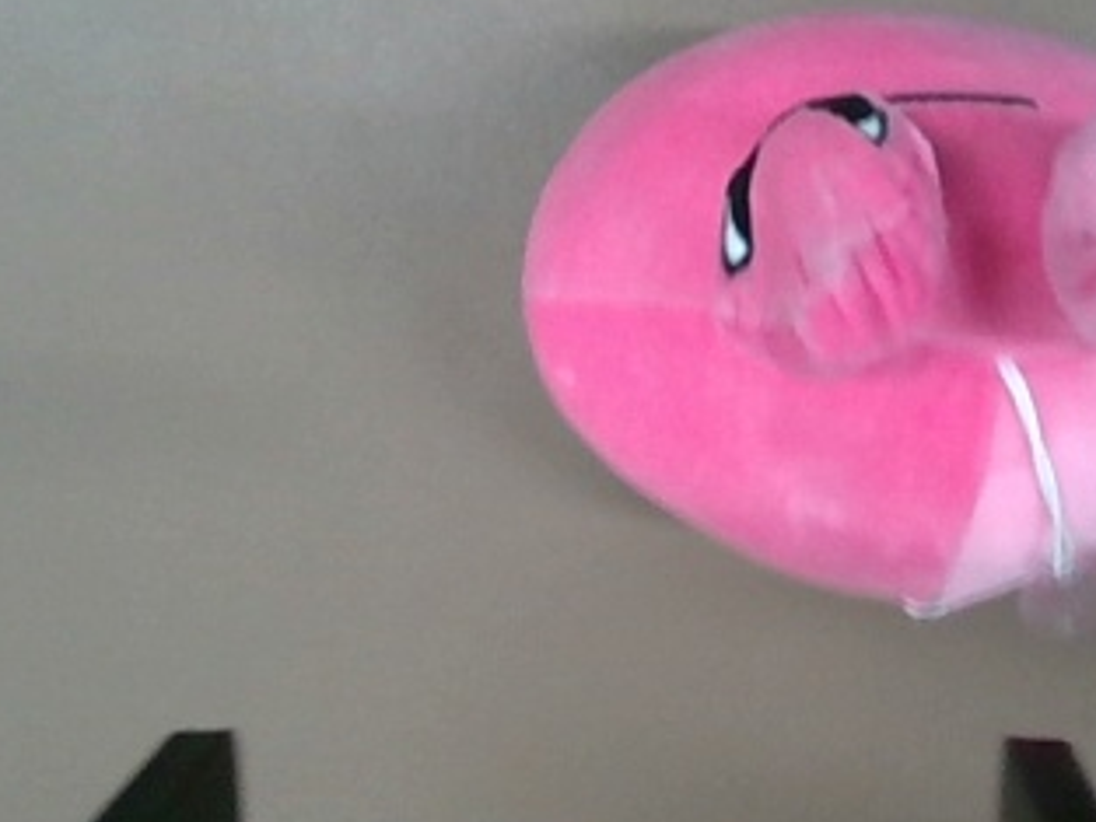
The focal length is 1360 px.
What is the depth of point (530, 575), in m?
0.431
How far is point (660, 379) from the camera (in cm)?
31.2
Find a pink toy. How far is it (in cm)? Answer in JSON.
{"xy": [908, 295], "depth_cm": 22.9}
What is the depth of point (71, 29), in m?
0.409
